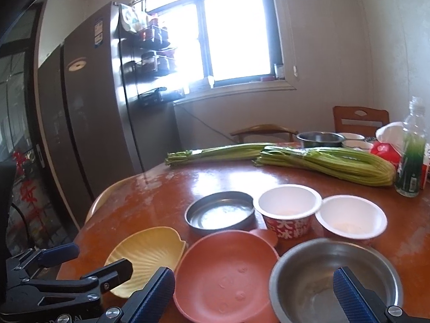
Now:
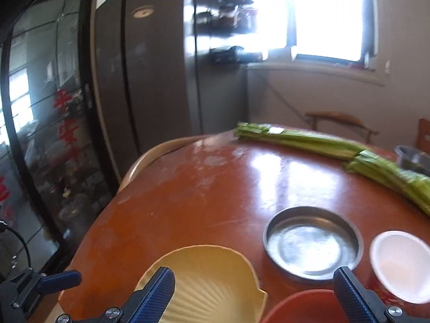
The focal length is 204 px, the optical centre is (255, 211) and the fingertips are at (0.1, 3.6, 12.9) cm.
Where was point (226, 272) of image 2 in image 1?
[162, 241]
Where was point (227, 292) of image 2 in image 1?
[163, 252]
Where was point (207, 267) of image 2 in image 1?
[149, 241]
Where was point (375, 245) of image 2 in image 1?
[261, 197]
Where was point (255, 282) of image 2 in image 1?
[179, 238]
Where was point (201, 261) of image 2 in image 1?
[144, 239]
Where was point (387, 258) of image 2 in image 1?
[272, 202]
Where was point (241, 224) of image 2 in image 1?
[176, 217]
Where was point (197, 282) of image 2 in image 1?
[144, 252]
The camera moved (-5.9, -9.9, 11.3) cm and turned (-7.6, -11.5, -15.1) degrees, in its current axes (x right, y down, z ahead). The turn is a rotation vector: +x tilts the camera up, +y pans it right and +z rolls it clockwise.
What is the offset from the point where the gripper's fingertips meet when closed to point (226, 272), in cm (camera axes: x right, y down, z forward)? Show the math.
In image 1: (162, 241)
Lens distortion: small
Corrected for the turn = (162, 241) rotated by (7.6, 11.5, 15.1) degrees = (207, 195)
Parallax in y = 195 - 272 = -77 px
Pixels from centre = 195 - 211 = -16 px
Depth = (focal length * move down - pixels from centre * move ahead) / parallax = (204 * (-9.9) - (-16) * 11.3) / (-77) = (-2019.6 - (-180.8)) / (-77) = -1838.8 / (-77) = 23.9 cm
Right of the camera ≈ -3.5 cm
Down from the camera ≈ 7.5 cm
From the fingertips = (right, down, depth) - fingertips = (-3.5, 7.5, 23.9) - (0.1, 3.6, 12.9) = (-3.6, 3.9, 11.0) cm
Would closing now pinch that exact spot? no
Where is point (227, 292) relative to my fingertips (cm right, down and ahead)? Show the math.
In image 1: (163, 252)
Lens distortion: noticeable, but triangulation still works here
Corrected for the turn = (163, 252) rotated by (7.6, 11.5, 15.1) degrees = (206, 205)
Parallax in y = 205 - 292 = -87 px
Pixels from centre = 205 - 211 = -6 px
Depth = (focal length * move down - pixels from centre * move ahead) / parallax = (204 * (-9.9) - (-6) * 11.3) / (-87) = (-2019.6 - (-67.8)) / (-87) = -1951.8 / (-87) = 22.4 cm
Right of the camera ≈ -3.3 cm
Down from the camera ≈ 9.4 cm
From the fingertips = (right, down, depth) - fingertips = (-3.3, 9.4, 22.4) - (0.1, 3.6, 12.9) = (-3.4, 5.8, 9.5) cm
Would closing now pinch that exact spot? no
